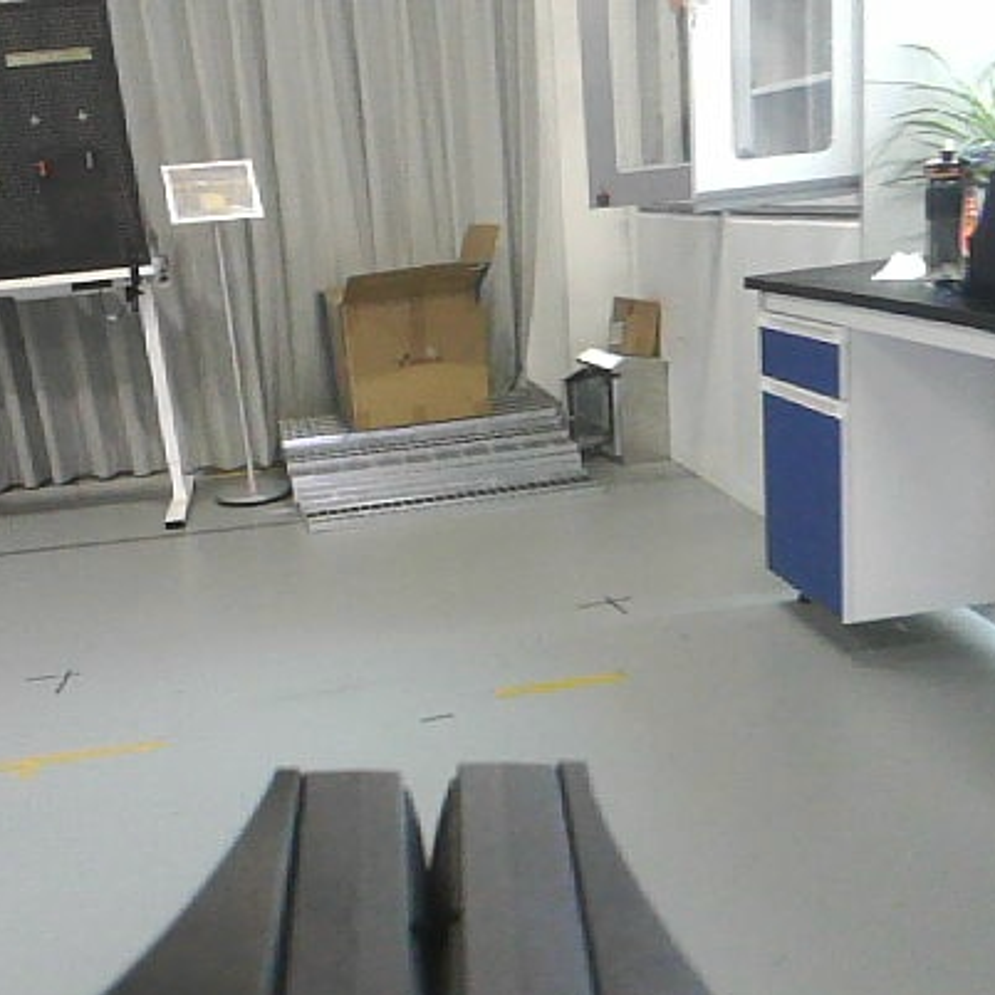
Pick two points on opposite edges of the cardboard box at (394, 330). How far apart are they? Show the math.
Real size ≈ 52.7 cm
Edges: (333, 338), (485, 320)
Size in pixels = √((485 - 333)² + (338 - 320)²) = 153 px
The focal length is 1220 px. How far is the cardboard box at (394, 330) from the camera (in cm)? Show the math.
Depth = focal length · real size / size in pixels = 1220 · 52.7 / 153 = 420.2 cm
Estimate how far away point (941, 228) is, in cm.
216.2
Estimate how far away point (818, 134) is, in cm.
273.1
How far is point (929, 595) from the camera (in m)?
2.489
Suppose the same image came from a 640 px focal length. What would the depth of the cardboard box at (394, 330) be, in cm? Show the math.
Depth = focal length · real size / size in pixels = 640 · 52.7 / 153 = 220.4 cm
